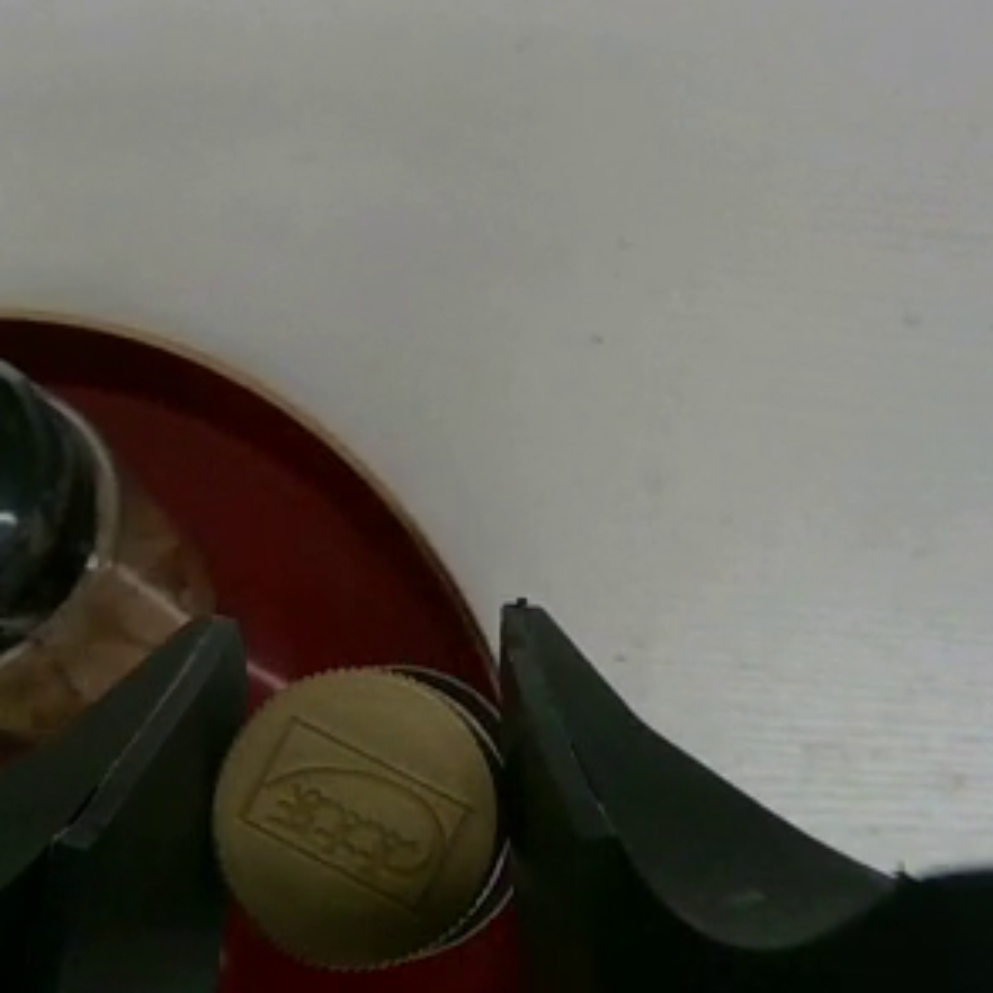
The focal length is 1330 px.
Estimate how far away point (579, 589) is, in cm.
32.6
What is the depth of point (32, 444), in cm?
23.4
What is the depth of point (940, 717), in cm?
30.5
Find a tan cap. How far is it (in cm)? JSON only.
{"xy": [359, 795], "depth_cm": 12.3}
